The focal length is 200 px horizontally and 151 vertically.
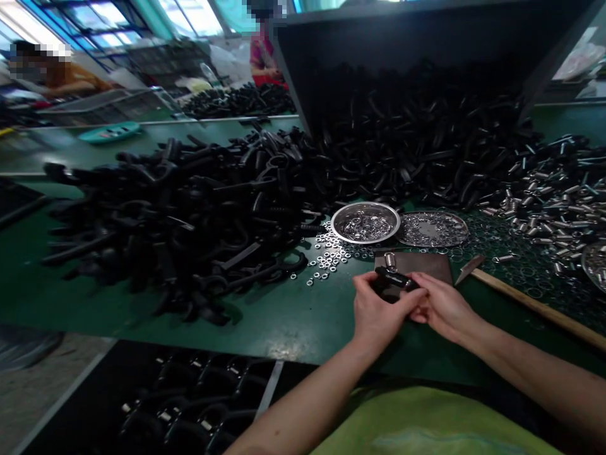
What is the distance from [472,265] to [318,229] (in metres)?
0.37

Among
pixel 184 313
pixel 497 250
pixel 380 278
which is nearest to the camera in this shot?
pixel 380 278

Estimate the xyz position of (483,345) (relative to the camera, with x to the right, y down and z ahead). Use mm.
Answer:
(201, 181, 176)

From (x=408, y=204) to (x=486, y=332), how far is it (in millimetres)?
408

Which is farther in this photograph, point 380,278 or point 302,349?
point 302,349

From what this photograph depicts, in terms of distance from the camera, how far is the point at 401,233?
0.43 meters

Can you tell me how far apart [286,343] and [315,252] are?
226 mm

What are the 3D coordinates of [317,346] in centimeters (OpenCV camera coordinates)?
(2.7, 26.5, 33.8)

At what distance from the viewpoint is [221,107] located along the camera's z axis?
1.50 metres

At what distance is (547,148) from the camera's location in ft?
1.05

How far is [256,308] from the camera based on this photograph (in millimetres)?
434

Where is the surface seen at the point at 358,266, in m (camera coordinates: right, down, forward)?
(0.120, 0.113, 0.415)

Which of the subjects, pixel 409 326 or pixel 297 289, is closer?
pixel 409 326

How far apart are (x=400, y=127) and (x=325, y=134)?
233 millimetres

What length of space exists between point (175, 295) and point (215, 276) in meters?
0.09

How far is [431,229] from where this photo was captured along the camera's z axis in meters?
0.41

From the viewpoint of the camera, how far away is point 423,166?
451 mm

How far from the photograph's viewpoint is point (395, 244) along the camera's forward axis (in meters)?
0.42

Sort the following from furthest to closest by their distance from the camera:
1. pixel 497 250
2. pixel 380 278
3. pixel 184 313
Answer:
pixel 184 313
pixel 497 250
pixel 380 278

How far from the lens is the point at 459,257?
0.34 m

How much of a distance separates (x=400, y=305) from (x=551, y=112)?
140.7 cm

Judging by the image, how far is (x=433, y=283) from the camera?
24.4 cm
